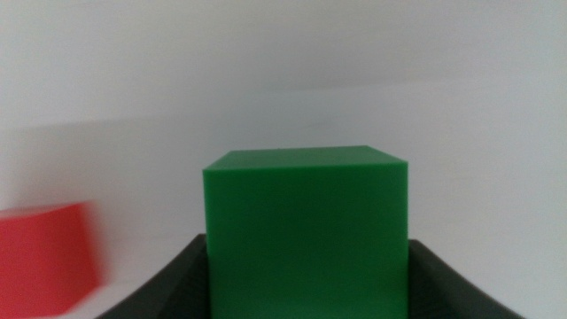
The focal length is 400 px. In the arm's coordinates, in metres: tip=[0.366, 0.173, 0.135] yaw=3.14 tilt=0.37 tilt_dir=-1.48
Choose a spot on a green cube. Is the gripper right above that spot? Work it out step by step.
Green cube: pixel (305, 231)
Going straight down, the gripper lands at: (306, 265)
Error right in the picture ≈ 0.000 m
Error up in the picture ≈ 0.010 m
Picture right, in the arm's axes = (cos(yaw), sin(yaw)) = (cos(3.14), sin(3.14)) = (-1.000, 0.002)
Picture up, in the arm's axes = (-sin(yaw), cos(yaw)) = (-0.002, -1.000)
Move = error right × picture right + error up × picture up = 0.000 × (-1.000, 0.002) + 0.010 × (-0.002, -1.000) = (0.000, -0.010) m
Goal = tip + move = (0.366, 0.173) + (0.000, -0.010) = (0.366, 0.163) m
Distance to move = √(0.000² + (-0.010)²) = 0.010 m
Lined up (within 0.02 m)? 0.010 < 0.02, so yes
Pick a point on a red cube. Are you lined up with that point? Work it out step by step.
Red cube: pixel (44, 260)
Going straight down, the gripper lands at: (306, 265)
Error right in the picture ≈ -0.122 m
Error up in the picture ≈ -0.016 m
Picture right, in the arm's axes = (cos(yaw), sin(yaw)) = (cos(3.14), sin(3.14)) = (-1.000, 0.002)
Picture up, in the arm's axes = (-sin(yaw), cos(yaw)) = (-0.002, -1.000)
Move = error right × picture right + error up × picture up = -0.122 × (-1.000, 0.002) + (-0.016) × (-0.002, -1.000) = (0.122, 0.016) m
Goal = tip + move = (0.366, 0.173) + (0.122, 0.016) = (0.488, 0.189) m
Distance to move = √(0.122² + 0.016²) = 0.123 m
Lined up (within 0.02 m)? 0.123 ≥ 0.02, so no
